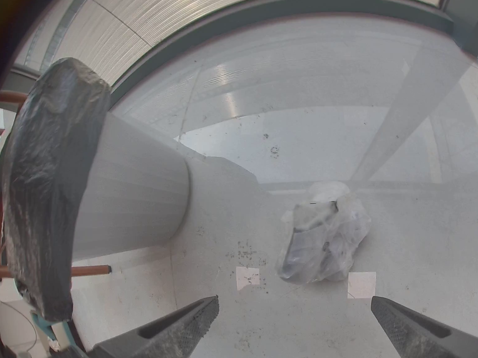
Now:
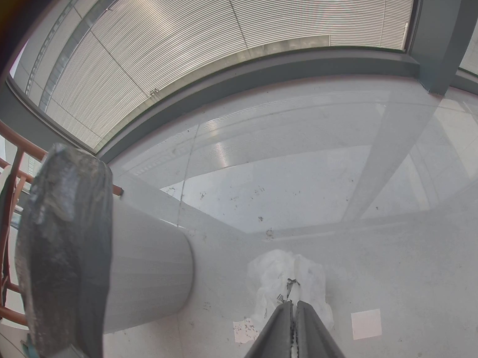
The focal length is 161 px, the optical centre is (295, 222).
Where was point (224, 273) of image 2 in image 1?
[221, 194]
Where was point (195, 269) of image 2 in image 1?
[192, 191]
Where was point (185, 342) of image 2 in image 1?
[176, 272]
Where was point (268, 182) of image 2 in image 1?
[278, 101]
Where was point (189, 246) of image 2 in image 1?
[187, 168]
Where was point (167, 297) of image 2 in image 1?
[158, 216]
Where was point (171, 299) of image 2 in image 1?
[162, 220]
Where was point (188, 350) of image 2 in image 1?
[178, 280]
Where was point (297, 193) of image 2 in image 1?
[308, 113]
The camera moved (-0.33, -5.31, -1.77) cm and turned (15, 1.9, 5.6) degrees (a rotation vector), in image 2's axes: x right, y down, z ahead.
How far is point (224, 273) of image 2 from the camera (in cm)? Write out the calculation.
Same point in image 1: (221, 194)
Lens distortion: too large to triangulate
Depth by eye ≈ 23.8 cm
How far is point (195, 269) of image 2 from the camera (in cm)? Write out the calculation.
Same point in image 1: (192, 191)
Lens distortion: too large to triangulate
Depth by eye ≈ 24.8 cm
